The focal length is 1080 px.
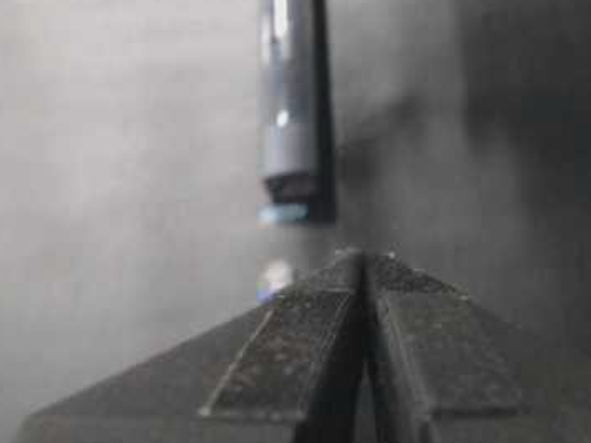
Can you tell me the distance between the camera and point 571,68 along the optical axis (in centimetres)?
43.2

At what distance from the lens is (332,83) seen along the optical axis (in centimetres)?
44.1

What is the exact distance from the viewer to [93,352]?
1.282 ft

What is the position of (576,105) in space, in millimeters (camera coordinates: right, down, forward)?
(111, -46, 422)

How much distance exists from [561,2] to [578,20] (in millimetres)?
12

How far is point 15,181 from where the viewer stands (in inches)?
17.05

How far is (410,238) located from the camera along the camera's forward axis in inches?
15.75

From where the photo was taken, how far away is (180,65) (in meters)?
0.46

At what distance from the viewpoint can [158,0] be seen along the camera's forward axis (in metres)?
0.47

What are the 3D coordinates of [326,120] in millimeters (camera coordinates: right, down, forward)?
(12, -40, 432)

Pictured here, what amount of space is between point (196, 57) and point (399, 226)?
0.12 meters

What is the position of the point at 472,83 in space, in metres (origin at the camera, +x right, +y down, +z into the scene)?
(0.071, -0.056, 0.433)

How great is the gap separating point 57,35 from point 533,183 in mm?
213

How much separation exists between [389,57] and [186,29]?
0.289ft

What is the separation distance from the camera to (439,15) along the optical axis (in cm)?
45.3

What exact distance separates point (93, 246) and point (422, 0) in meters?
0.17

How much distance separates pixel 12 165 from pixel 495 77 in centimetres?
19.7

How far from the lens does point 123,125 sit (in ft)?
1.45
